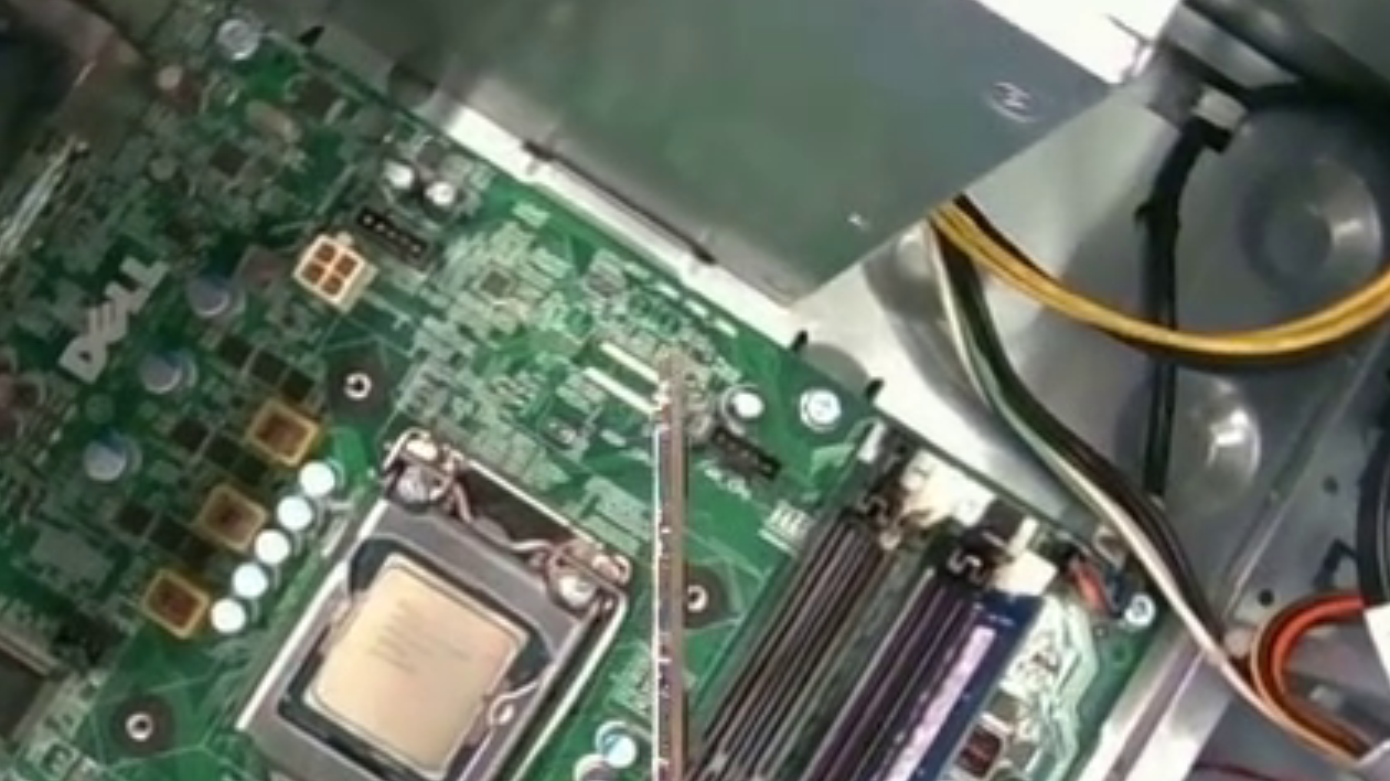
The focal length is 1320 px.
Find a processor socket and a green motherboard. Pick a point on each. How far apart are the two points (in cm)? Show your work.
Processor socket: at (451, 630), depth: about 24.1 cm
Green motherboard: at (259, 428), depth: about 24.1 cm
Gap in the image plane: about 5.1 cm
Depth gap = 24.1 - 24.1 = 0.0 cm
Total distance = sqrt(gap in the image plane^2 + depth gap^2) = sqrt(5.1^2 + 0.0^2) = 5.1 cm
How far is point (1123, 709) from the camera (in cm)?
26.2
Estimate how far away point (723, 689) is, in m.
0.244
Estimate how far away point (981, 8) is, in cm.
11.3
